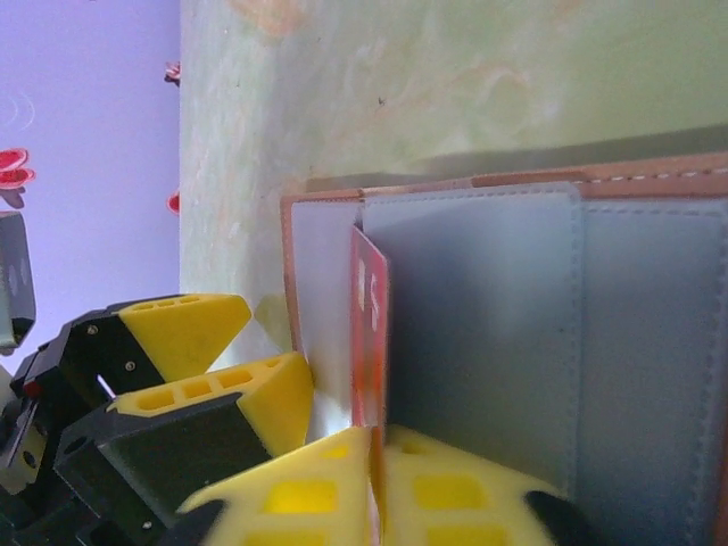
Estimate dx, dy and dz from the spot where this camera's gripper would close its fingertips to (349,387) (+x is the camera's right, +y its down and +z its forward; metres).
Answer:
(-0.007, -0.002, 0.042)

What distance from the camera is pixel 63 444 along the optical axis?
120 mm

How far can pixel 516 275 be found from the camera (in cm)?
7.8

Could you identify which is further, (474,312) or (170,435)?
(170,435)

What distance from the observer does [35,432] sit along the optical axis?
14.7cm

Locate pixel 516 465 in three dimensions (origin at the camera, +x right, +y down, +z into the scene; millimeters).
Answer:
(28, 36, 82)

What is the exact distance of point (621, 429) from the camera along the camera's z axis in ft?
0.210

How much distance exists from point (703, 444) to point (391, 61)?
11.0 centimetres

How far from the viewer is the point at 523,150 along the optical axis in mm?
82

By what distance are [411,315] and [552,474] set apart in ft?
0.144

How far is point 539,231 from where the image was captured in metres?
0.073

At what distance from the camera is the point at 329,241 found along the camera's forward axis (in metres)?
0.141

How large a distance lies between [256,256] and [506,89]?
0.182m

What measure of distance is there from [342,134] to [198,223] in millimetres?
305

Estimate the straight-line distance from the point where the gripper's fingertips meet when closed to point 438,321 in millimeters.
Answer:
30

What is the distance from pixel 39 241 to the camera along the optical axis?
0.547 m

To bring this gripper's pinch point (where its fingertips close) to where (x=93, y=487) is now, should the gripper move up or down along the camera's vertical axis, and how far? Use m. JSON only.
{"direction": "down", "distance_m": 0.020}

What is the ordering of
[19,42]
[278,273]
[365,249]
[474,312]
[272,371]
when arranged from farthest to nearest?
[19,42] > [278,273] > [272,371] > [365,249] > [474,312]

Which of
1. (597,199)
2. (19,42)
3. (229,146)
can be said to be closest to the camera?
(597,199)

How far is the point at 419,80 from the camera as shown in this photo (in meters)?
0.111

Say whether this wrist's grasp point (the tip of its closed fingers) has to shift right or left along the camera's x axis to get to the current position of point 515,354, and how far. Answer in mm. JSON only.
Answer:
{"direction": "right", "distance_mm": 25}

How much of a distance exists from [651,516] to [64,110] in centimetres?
68.6

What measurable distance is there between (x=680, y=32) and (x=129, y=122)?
0.658m

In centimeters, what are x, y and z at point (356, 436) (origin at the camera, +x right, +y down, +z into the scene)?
(-0.2, 3.1, 8.4)

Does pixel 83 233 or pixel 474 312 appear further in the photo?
pixel 83 233

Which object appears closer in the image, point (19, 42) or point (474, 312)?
point (474, 312)

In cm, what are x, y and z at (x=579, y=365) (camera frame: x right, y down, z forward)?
(3.3, 1.4, 6.9)
